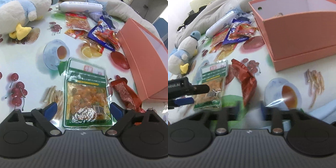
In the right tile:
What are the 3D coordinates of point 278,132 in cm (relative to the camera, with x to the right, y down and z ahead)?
(1.8, 3.2, 5.6)

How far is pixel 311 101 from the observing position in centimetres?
14.9

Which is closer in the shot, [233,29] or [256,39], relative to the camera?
[256,39]

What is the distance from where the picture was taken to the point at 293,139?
47mm

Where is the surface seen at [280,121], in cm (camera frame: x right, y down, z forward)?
(2.2, 2.9, 6.9)

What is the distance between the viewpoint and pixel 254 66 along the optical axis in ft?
0.800

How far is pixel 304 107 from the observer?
14.9 cm

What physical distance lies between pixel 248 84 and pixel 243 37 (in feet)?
0.883

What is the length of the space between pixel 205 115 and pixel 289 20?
0.533 feet

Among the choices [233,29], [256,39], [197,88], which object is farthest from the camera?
[233,29]

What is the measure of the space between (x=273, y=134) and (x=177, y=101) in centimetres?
23.8

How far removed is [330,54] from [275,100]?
0.598ft

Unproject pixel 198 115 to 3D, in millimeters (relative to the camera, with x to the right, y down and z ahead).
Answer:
(-48, 29, 73)

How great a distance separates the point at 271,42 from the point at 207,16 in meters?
0.720

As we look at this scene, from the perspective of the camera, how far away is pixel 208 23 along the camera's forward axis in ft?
1.844

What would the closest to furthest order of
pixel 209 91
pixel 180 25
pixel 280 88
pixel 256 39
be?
pixel 280 88, pixel 209 91, pixel 256 39, pixel 180 25

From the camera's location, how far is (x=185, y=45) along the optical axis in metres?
0.358

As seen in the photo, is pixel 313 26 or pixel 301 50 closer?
pixel 313 26

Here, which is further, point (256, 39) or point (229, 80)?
point (256, 39)

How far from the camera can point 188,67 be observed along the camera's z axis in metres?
0.403

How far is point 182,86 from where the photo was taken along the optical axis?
116mm

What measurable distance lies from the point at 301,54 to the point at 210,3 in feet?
4.115

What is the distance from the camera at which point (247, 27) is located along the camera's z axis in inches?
13.77
